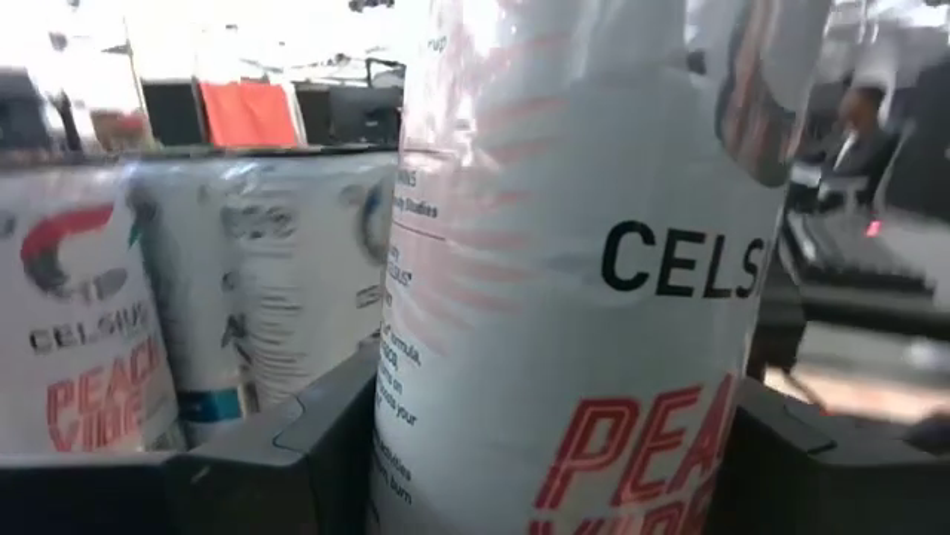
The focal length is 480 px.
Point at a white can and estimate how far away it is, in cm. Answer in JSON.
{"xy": [591, 180], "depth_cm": 5.3}
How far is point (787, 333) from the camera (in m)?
0.43
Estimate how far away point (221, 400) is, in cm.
21.9
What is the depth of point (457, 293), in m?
0.06
